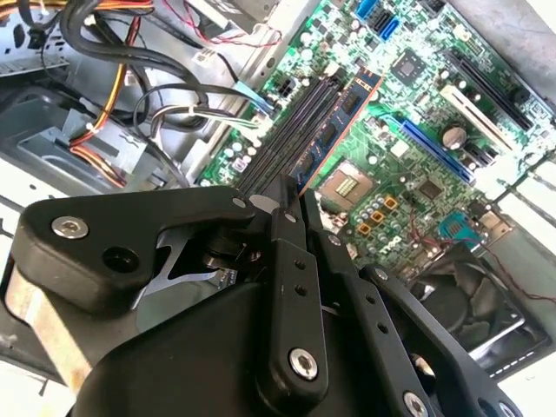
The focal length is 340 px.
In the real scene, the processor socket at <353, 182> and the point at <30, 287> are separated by 292 mm, point to point.
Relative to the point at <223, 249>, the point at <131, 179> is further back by 174 mm.
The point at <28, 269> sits 66 mm from the camera.
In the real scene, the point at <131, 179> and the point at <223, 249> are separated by 205 mm, point to point.
